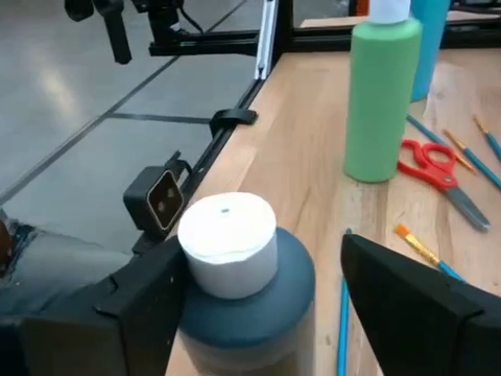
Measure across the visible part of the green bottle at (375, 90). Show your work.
Actual size ≈ 4.9 cm
Edges: (349, 89), (411, 93)
Size in the image = √((411 - 349)² + (93 - 89)²) = 62 px
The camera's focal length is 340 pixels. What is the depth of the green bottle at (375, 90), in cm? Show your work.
Distance from the camera = focal length × actual size / size in the image = 340 × 4.9 / 62 = 26.9 cm
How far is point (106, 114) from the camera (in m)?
2.505
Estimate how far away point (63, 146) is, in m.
2.238
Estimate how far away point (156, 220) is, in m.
0.295
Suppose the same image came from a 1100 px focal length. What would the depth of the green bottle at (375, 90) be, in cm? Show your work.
Distance from the camera = focal length × actual size / size in the image = 1100 × 4.9 / 62 = 86.9 cm
